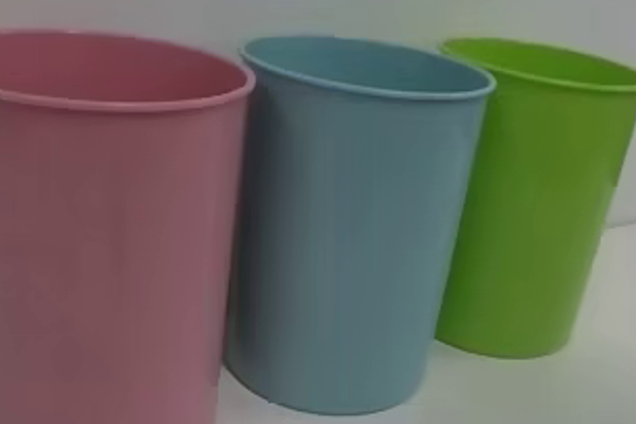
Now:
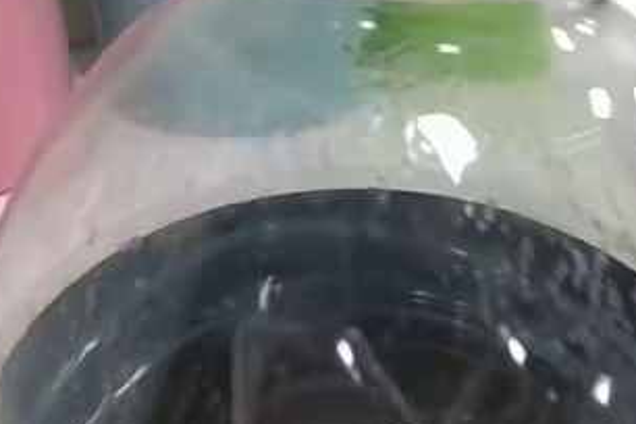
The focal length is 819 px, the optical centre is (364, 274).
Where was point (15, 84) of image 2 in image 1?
[191, 399]
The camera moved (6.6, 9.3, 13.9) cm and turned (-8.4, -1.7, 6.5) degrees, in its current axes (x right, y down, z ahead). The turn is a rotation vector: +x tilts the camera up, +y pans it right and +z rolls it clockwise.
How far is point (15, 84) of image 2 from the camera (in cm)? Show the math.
Match in image 1: (191, 399)
Lens distortion: small
Without the rotation = (191, 399) rotated by (8.4, 1.7, -6.5) degrees = (227, 295)
Parallax in x = 227 - 15 = 212 px
Pixels from centre = 227 - 364 = -137 px
Depth = (focal length * move right - pixels from centre * move ahead) / parallax = (819 * 6.6 - (-137) * 13.9) / 212 = (5405.4 - (-1904.3)) / 212 = 7309.7 / 212 = 34.5 cm
